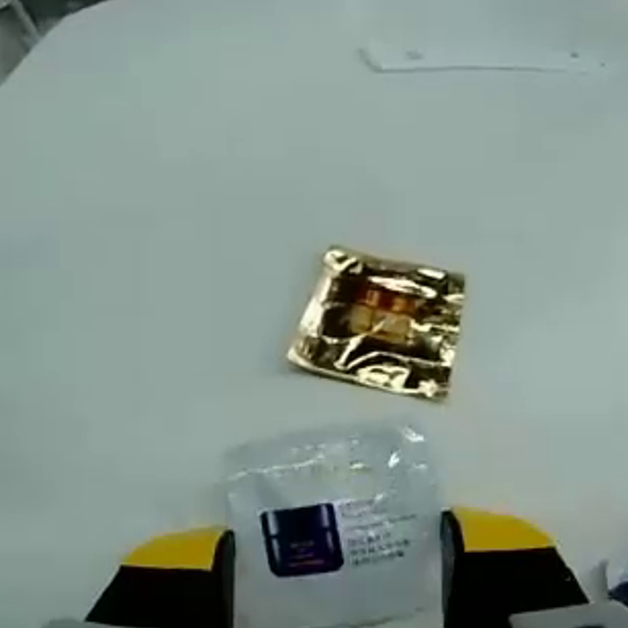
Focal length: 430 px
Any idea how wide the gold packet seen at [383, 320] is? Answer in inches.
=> Close to 2.5in.
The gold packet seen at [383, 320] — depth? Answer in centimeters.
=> Depth: 17.7cm.
